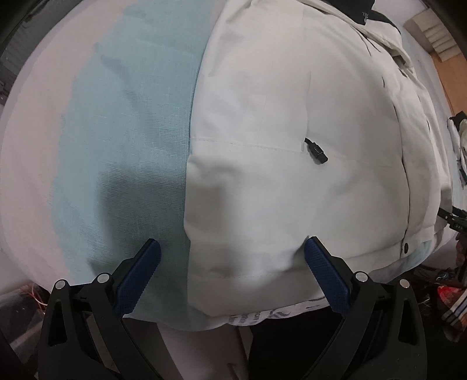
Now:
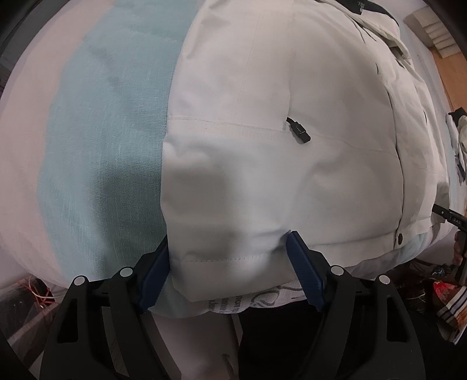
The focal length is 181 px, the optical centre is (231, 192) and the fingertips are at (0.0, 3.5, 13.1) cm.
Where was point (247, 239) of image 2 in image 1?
[268, 256]
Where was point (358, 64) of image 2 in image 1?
[366, 78]
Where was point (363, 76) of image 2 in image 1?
[371, 90]
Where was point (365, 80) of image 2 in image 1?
[373, 95]
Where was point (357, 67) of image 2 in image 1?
[365, 81]
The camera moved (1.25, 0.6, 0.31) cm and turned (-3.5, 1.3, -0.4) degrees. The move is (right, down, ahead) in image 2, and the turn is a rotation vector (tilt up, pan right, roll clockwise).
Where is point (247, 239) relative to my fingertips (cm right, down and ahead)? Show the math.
In image 1: (268, 256)
Lens distortion: too large to triangulate
Depth ≈ 10.2 cm
Right of the camera = (x - centre x) * depth / focal length = (247 - 231) * 10.2 / 181 = 0.9 cm
Down from the camera = (y - centre y) * depth / focal length = (239 - 192) * 10.2 / 181 = 2.6 cm
Offset = (right, down, depth) - fingertips = (0.9, 2.6, 10.2) - (0.0, 3.5, 13.1) = (0.9, -0.9, -2.9) cm
Between the fingers? maybe
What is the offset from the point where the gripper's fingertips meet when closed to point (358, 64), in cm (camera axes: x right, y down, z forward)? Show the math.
In image 1: (366, 78)
Lens distortion: too large to triangulate
Depth ≈ 13.7 cm
Right of the camera ≈ 15.9 cm
Down from the camera ≈ -16.0 cm
Offset = (right, down, depth) - fingertips = (15.9, -16.0, 13.7) - (0.0, 3.5, 13.1) = (15.9, -19.5, 0.6) cm
Between the fingers? no
